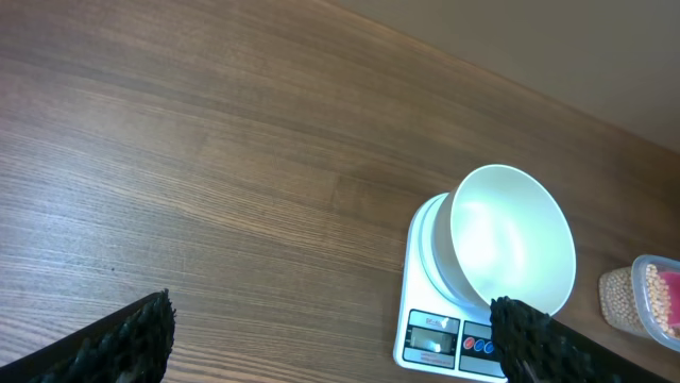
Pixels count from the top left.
In this camera frame, is the small white scale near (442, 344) above or below where the gripper is pointing, i.e. should it move up or down?
a) down
b) up
a) down

remaining gripper advance to the white bowl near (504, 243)?
a) 0.29 m
b) 0.17 m
c) 0.50 m
d) 0.87 m
a) 0.29 m

Give me the side offset to the small white scale, measured from the fingertips.
a) 0.12 m left
b) 0.12 m right
b) 0.12 m right

How far forward must the end effector still travel before its fingertips draw level with the small white scale?
a) 0.31 m
b) 0.20 m
b) 0.20 m

